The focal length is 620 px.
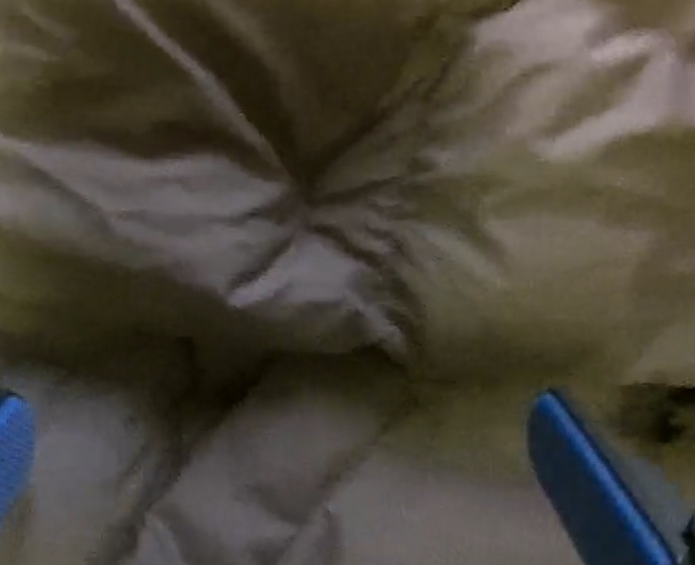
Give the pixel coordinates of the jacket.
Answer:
(330, 102)

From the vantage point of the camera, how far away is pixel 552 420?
4.32 inches

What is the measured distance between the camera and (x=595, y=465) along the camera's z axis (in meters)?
0.09

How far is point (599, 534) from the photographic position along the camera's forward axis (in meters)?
0.09

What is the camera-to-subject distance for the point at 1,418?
9.5 centimetres

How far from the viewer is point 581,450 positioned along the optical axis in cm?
9.8
